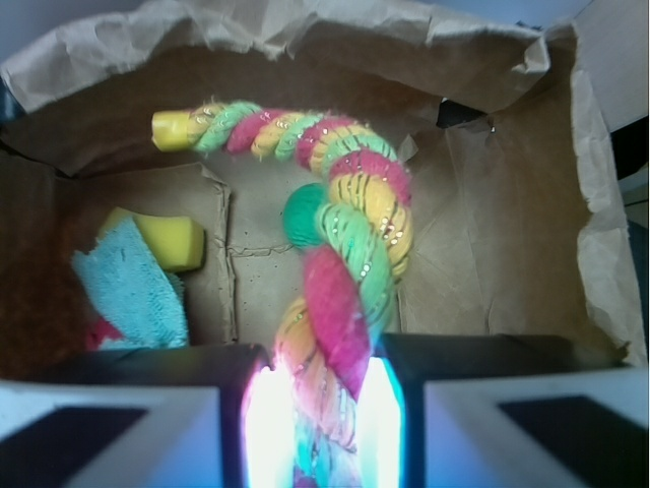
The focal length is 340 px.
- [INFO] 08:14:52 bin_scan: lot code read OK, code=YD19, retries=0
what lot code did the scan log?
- YD19
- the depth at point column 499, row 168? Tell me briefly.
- 18.8 centimeters.
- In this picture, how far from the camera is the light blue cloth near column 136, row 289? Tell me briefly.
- 14.6 centimeters.
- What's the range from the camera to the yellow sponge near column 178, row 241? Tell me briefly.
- Looks like 17.2 centimeters.
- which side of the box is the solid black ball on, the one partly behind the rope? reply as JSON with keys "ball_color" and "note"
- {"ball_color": "green", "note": "The ball partly behind the rope is green, not black, and it sits near the middle of the box."}
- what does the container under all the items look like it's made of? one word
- Cardboard
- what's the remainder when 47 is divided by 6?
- The remainder is 5, since 6 times 7 is 42.
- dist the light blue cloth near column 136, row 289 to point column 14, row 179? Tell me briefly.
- It's about 7.8 centimeters.
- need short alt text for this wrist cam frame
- Gripper holding a twisted rope over a box
